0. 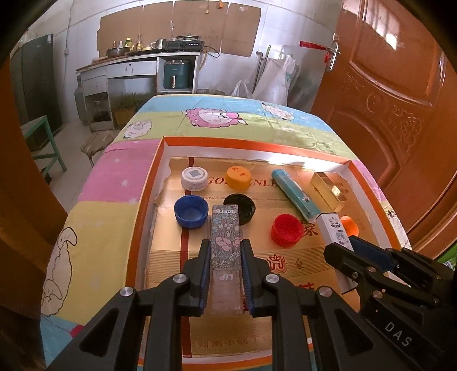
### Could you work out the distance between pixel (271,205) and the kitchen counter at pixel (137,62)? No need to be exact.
157 cm.

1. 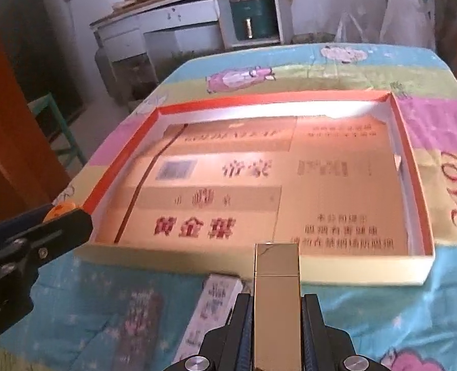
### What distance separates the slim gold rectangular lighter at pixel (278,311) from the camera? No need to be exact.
10 cm.

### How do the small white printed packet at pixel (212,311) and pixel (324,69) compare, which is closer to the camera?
The small white printed packet at pixel (212,311).

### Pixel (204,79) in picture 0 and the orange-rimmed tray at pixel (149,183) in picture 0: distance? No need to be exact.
185 cm.

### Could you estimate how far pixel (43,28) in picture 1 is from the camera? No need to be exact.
215 cm.

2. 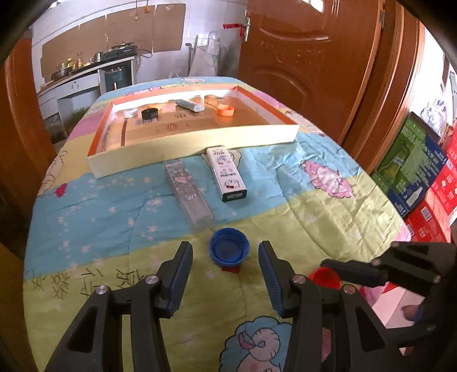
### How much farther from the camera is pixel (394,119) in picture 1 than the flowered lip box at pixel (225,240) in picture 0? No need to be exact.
18 cm.

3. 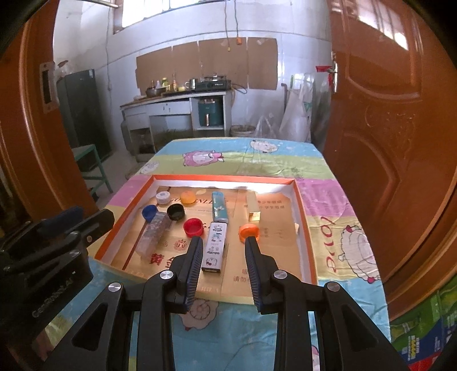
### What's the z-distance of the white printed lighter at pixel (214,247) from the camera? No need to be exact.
23 cm.

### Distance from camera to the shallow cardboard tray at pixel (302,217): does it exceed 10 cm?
Yes.

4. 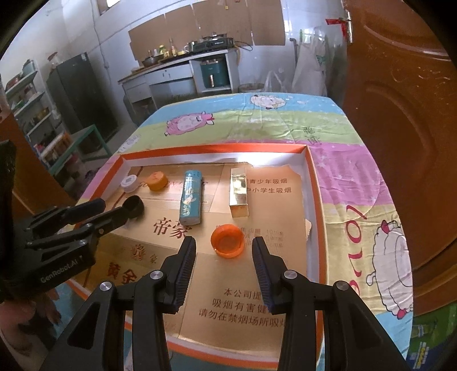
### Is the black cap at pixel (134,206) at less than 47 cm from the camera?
Yes.

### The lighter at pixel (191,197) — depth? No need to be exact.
19 cm.

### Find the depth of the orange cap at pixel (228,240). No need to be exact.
16 cm.

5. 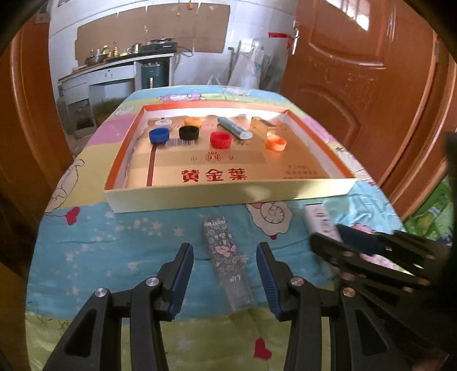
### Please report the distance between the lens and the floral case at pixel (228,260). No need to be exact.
12 cm.

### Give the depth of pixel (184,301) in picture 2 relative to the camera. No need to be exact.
11 cm.

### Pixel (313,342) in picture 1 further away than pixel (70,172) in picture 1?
No.

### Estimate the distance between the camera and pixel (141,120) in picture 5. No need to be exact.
27 cm.

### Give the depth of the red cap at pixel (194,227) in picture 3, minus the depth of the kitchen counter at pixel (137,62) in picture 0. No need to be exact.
-69 cm.

